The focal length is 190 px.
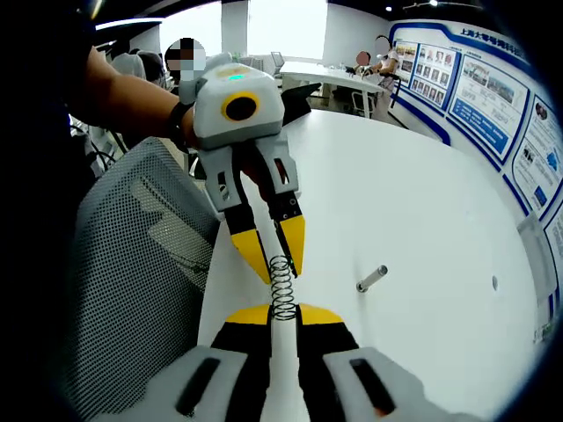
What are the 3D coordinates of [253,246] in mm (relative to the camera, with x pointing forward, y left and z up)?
(143, 25, -23)

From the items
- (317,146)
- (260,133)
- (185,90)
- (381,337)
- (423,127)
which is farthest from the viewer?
(423,127)

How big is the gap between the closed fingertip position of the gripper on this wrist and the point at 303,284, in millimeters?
96

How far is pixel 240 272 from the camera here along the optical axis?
0.731 feet

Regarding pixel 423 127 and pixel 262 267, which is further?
pixel 423 127

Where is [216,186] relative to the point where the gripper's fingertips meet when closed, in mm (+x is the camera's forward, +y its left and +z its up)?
(18, 60, 87)

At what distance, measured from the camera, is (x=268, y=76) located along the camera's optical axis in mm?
105

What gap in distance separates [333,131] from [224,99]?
0.463 meters

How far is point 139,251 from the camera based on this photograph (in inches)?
6.17

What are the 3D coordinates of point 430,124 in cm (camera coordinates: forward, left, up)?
(200.7, -233.7, 148.9)

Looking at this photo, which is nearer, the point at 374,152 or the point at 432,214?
the point at 432,214

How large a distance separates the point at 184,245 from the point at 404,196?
41.0cm

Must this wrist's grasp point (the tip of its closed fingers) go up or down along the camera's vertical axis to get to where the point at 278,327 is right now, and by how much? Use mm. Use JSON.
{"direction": "down", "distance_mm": 63}

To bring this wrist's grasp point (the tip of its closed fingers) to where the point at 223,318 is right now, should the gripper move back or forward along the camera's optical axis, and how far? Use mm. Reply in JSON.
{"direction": "forward", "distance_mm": 58}

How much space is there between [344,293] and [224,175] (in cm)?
19.1

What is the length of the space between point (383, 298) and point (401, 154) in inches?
17.37

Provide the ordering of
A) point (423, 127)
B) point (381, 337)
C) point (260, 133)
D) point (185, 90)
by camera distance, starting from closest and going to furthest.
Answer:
point (185, 90)
point (260, 133)
point (381, 337)
point (423, 127)

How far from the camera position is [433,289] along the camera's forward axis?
0.672 ft

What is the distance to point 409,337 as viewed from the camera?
0.541 feet

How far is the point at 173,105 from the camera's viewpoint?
18.4 cm

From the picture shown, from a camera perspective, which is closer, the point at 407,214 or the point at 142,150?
the point at 142,150

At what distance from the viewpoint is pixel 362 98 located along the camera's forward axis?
1808 millimetres

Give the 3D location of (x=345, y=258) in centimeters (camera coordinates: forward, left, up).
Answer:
(24.1, -8.2, -5.8)

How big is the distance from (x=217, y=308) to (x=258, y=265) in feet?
0.334

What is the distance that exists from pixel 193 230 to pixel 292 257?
168 millimetres

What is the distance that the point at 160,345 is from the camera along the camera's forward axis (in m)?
0.138

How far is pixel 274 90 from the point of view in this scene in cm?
11.5
